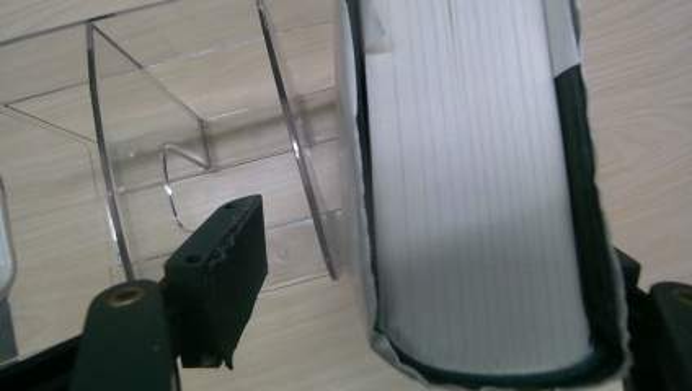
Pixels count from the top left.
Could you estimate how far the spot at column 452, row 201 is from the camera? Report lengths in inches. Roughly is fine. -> Roughly 3 inches
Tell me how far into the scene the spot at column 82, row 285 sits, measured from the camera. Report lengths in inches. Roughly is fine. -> Roughly 10 inches
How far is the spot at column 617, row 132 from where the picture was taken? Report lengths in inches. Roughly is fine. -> Roughly 11 inches
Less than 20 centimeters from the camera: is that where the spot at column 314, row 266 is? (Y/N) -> N
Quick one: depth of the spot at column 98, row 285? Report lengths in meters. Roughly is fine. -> Roughly 0.26 meters
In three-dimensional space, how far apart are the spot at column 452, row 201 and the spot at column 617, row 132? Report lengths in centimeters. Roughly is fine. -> Roughly 29 centimeters
